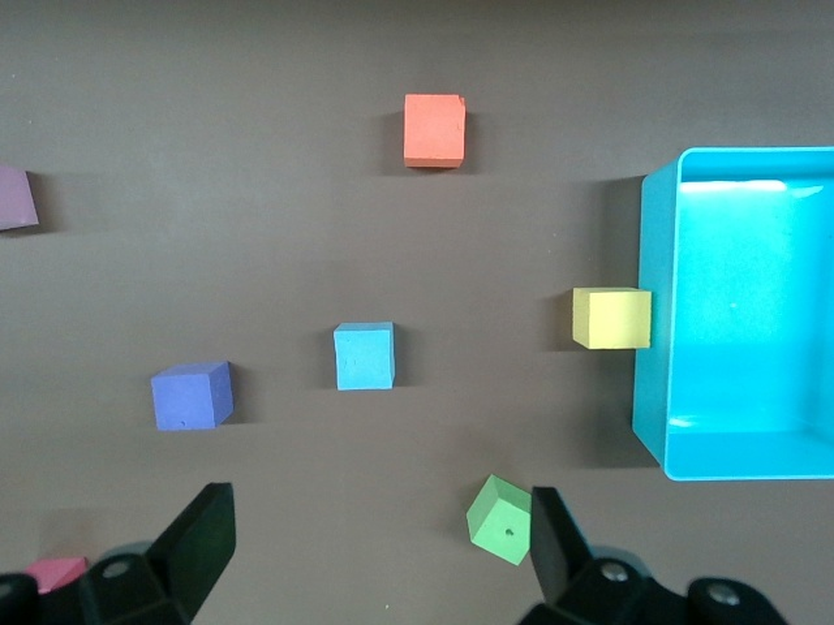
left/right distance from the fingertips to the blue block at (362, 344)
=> 45 millimeters to the left
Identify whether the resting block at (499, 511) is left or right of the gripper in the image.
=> right
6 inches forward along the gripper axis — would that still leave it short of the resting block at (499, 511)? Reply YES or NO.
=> YES
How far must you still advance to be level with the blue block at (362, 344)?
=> 361 millimeters
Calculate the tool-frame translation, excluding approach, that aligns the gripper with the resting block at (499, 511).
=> 101 millimeters to the right; 197 millimeters down
